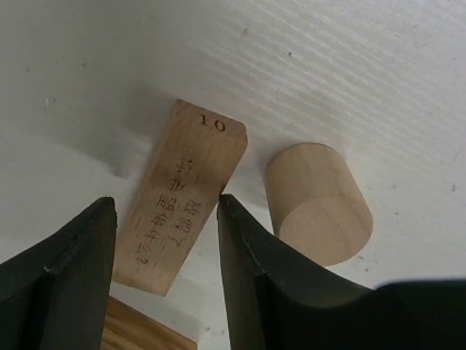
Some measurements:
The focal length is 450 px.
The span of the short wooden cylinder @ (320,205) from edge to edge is 2.9 centimeters.
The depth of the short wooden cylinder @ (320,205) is 12.9 centimeters.
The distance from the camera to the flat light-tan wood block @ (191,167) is 14.6 centimeters.
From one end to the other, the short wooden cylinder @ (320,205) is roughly 4.1 centimeters.
